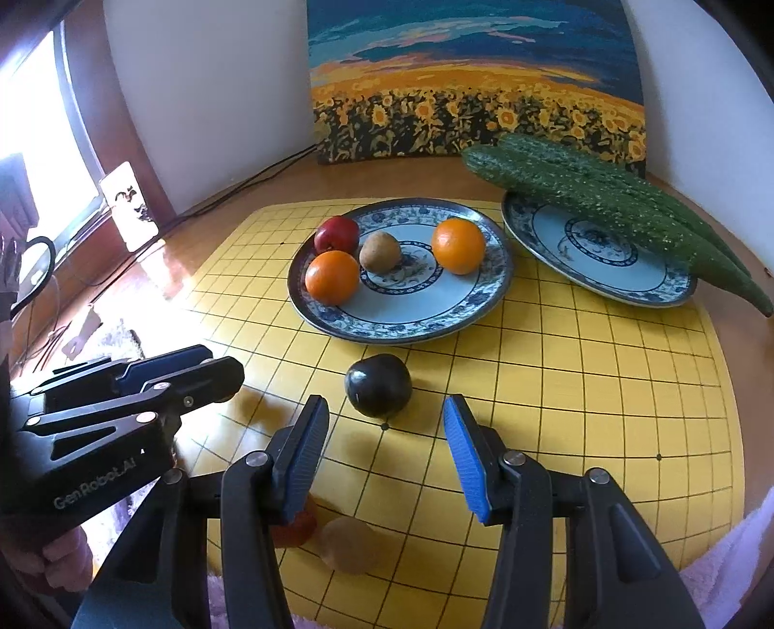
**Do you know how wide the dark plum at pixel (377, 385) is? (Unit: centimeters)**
2.8 cm.

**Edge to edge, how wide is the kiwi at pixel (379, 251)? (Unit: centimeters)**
2.7 cm.

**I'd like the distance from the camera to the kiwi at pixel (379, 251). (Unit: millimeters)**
179 mm.

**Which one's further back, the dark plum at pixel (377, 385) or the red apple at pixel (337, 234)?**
The red apple.

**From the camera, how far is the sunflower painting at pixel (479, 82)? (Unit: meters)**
0.279 m.

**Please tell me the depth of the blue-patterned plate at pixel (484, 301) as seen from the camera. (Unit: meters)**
0.156 m.

